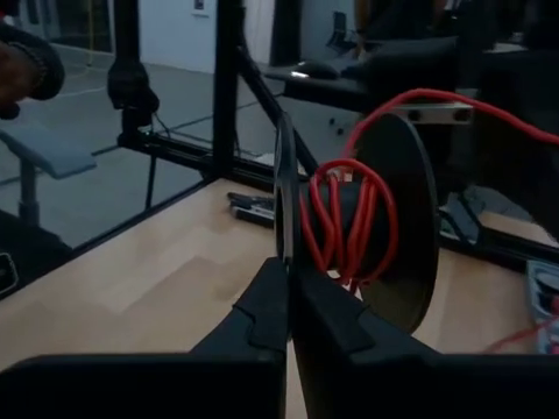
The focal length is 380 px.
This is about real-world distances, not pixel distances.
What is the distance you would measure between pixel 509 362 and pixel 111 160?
288.1 centimetres

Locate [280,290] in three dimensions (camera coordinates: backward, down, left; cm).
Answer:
(-8.2, 1.7, 0.0)

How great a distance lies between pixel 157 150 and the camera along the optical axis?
0.791m

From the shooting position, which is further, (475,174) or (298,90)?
(298,90)

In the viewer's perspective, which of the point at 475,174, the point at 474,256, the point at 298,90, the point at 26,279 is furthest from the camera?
the point at 298,90

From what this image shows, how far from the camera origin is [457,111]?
0.581 feet

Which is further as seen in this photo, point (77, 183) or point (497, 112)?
point (77, 183)

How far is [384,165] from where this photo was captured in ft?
0.442

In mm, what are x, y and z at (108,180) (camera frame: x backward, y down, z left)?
(-2322, -182, 1086)

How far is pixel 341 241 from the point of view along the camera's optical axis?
123 millimetres

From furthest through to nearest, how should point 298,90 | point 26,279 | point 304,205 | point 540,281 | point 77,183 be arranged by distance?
point 77,183, point 298,90, point 540,281, point 26,279, point 304,205

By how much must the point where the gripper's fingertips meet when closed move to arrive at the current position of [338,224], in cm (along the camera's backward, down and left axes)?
(-1.4, -1.4, -1.6)

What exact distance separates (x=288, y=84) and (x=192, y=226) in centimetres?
61.9

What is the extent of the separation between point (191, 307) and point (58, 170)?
0.492m

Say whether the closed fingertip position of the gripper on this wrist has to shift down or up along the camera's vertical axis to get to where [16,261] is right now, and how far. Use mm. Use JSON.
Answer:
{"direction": "down", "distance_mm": 38}

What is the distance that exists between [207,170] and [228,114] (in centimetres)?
12.2

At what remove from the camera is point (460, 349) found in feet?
1.321

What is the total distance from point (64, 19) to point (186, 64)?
1645 millimetres

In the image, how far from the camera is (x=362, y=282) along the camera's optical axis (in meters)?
0.130

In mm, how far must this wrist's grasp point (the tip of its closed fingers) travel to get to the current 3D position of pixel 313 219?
23

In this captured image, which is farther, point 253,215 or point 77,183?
point 77,183

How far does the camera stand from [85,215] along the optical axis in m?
1.940

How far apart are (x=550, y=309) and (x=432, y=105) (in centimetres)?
39.3

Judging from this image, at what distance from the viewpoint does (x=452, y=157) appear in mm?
193

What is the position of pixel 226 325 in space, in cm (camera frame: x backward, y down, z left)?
(-6.6, 2.0, 0.9)

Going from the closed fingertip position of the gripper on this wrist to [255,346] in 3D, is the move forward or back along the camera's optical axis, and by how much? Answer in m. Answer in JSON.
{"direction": "back", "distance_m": 0.050}

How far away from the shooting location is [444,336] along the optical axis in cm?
41.5
